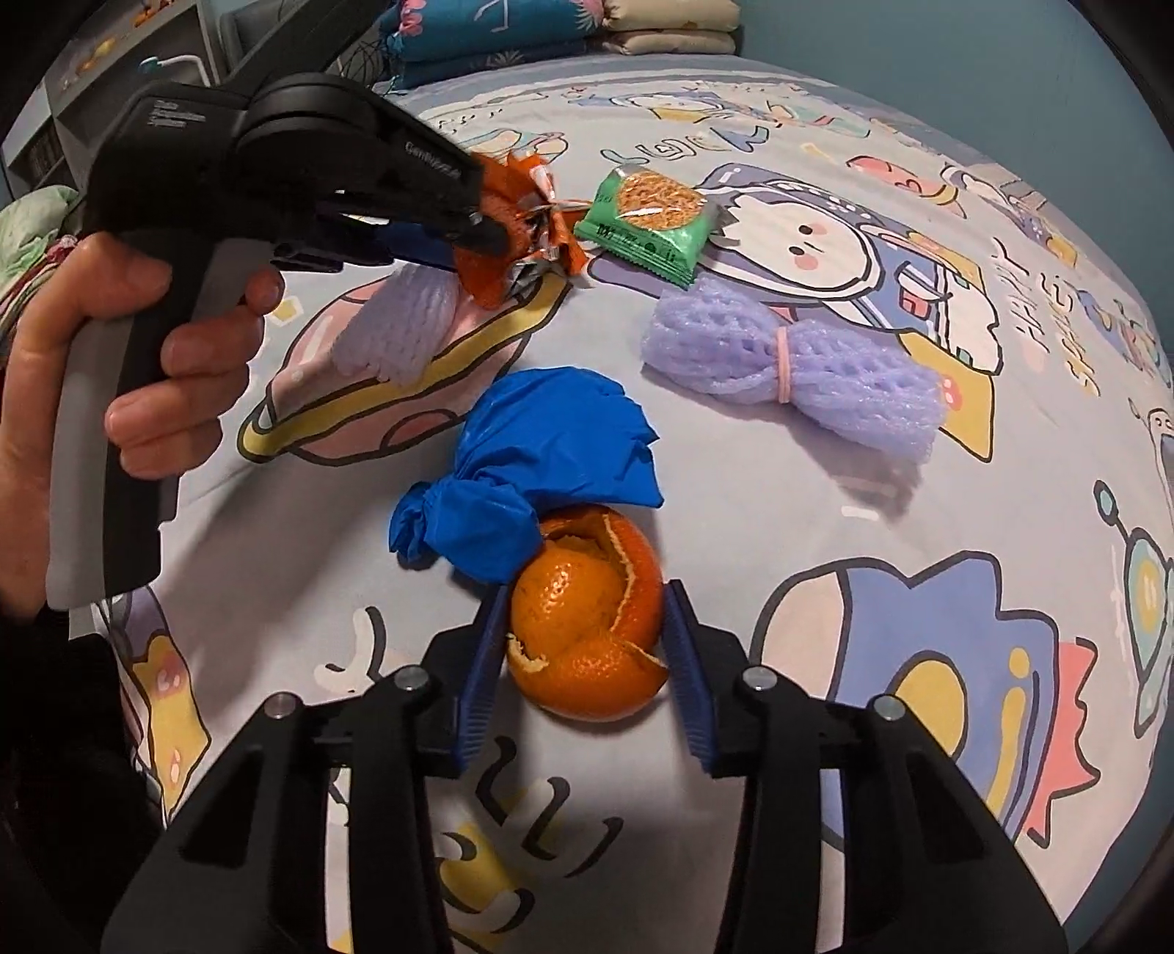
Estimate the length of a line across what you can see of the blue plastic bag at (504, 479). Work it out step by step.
True size ≈ 9.4 cm
Edges: (389, 537), (641, 411)
Apparent size = √((641 - 389)² + (537 - 411)²) = 282 px
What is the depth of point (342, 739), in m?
0.063
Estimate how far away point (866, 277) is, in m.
0.229
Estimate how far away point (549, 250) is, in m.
0.205
